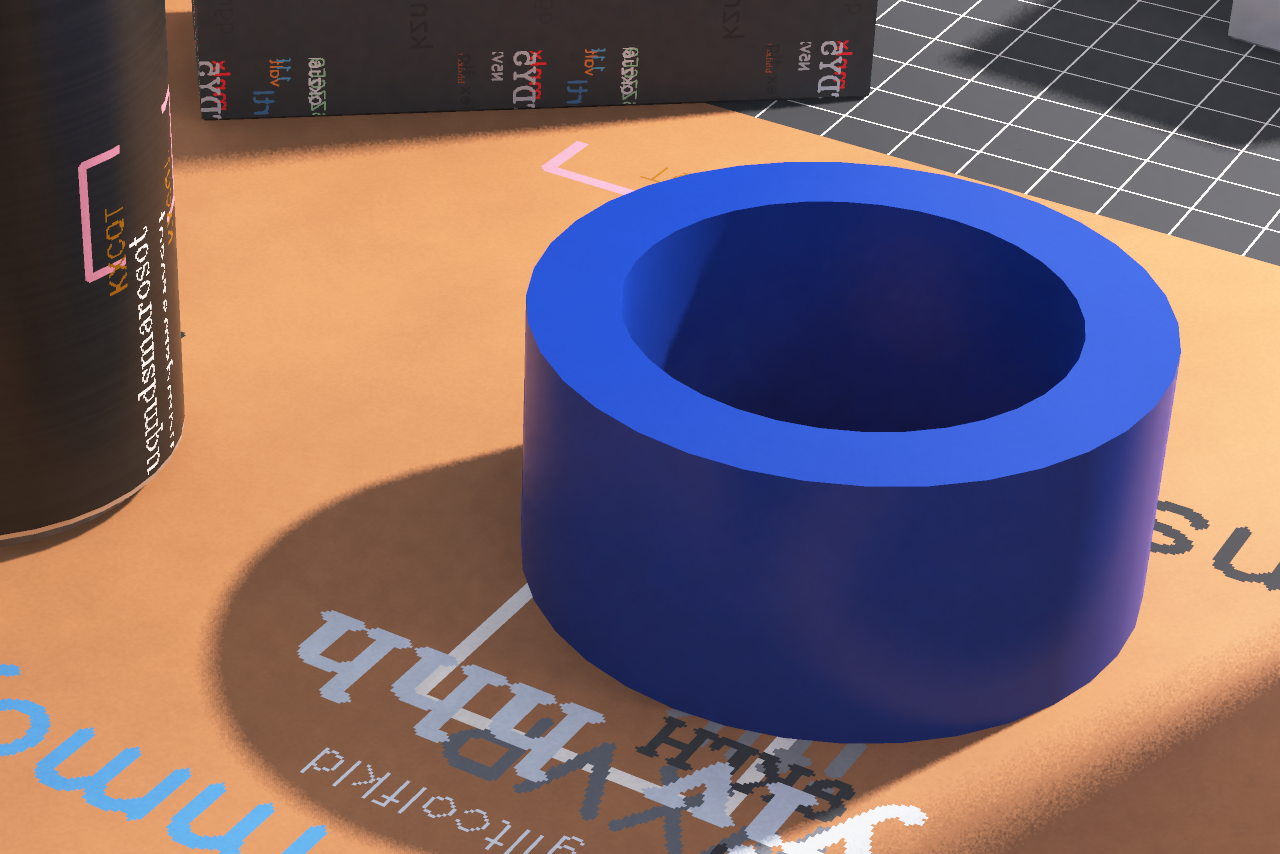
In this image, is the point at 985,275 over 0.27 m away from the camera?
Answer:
yes
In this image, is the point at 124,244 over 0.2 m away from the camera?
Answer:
yes
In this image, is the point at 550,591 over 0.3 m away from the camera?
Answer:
yes
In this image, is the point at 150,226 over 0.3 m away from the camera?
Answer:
yes
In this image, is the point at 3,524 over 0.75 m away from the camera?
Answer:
no
